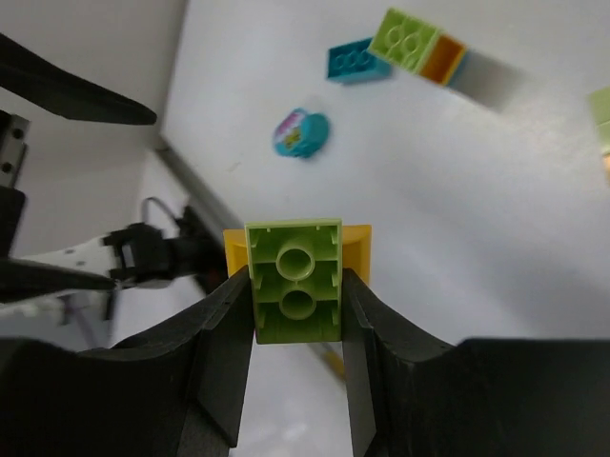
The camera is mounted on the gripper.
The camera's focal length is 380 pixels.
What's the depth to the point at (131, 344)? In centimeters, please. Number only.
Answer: 7.3
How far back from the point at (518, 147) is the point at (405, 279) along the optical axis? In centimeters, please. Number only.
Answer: 7.5
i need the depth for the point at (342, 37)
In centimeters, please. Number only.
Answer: 39.3
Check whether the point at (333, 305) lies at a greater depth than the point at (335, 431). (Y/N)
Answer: N
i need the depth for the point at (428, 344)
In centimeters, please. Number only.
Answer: 7.3
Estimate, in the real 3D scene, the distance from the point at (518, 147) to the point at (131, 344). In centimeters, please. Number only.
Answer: 29.0
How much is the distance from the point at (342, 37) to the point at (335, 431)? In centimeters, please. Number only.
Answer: 43.5
